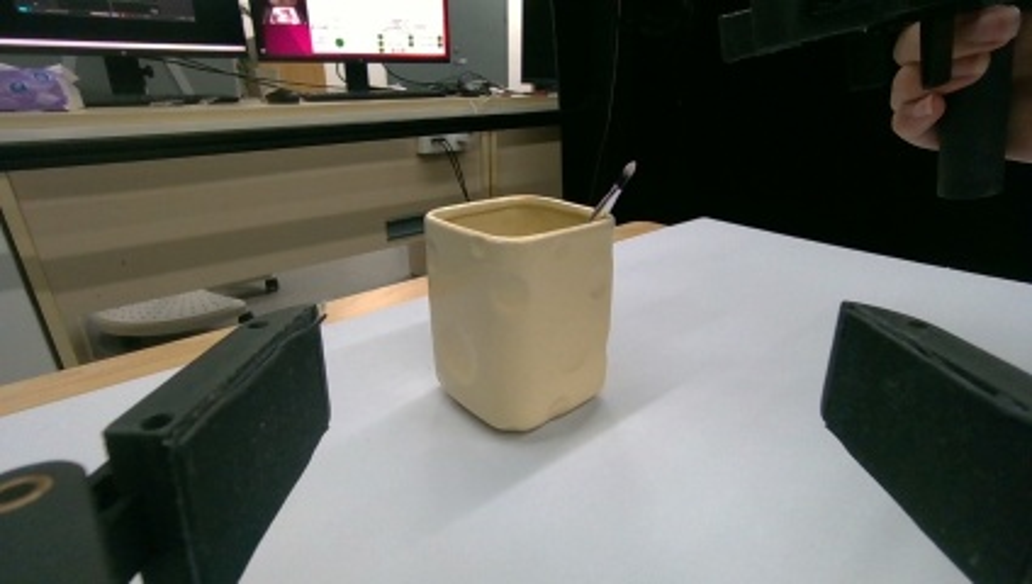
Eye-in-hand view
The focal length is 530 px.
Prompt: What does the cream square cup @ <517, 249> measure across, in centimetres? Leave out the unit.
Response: 9.6

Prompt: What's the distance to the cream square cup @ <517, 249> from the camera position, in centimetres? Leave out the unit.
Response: 23.6

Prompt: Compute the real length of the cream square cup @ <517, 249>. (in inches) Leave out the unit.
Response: 5.4

